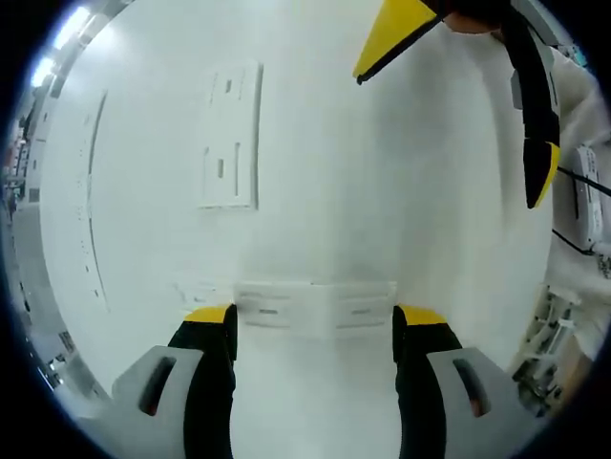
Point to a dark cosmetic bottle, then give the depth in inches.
Not in view
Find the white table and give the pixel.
(382, 191)
